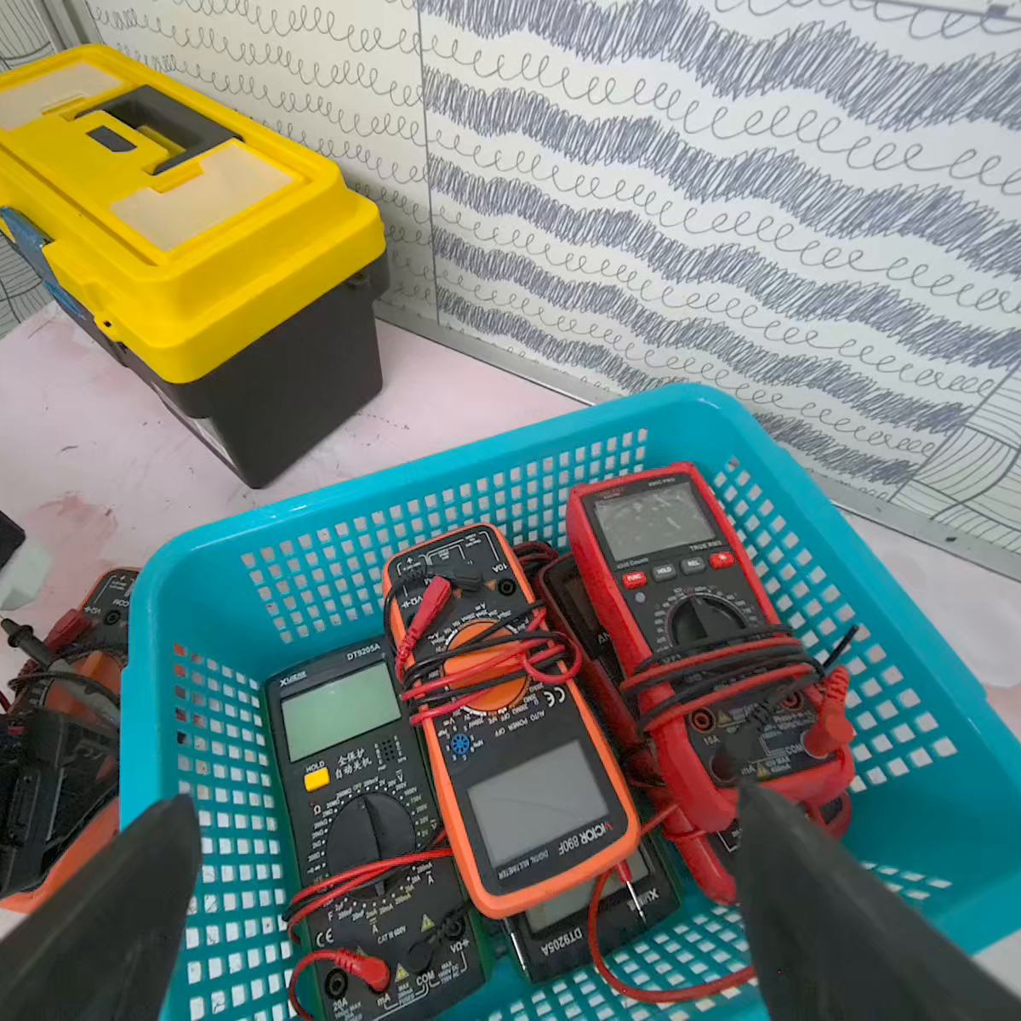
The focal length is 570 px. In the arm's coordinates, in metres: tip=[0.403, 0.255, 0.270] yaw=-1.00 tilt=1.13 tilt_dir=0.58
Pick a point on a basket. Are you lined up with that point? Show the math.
Basket: pixel (442, 461)
Where the gripper would land if lowered straight down: (462, 925)
Offset right in the image ≈ -0.012 m
Offset up in the image ≈ 0.198 m
Image right, in the arm's axes = (cos(yaw), sin(yaw)) = (cos(-1.00), sin(-1.00)) = (0.540, -0.841)
Image up, in the arm's axes = (-sin(yaw), cos(yaw)) = (0.841, 0.540)
Move = offset right * image right + offset up * image up = -0.012 * (0.540, -0.841) + 0.198 * (0.841, 0.540) = (0.160, 0.117) m
Target = tip + move = (0.403, 0.255) + (0.160, 0.117) = (0.563, 0.372) m
Distance to move = sqrt(0.160^2 + 0.117^2) = 0.198 m
Lined up (within 0.02 m)? 0.198 >= 0.02, so no
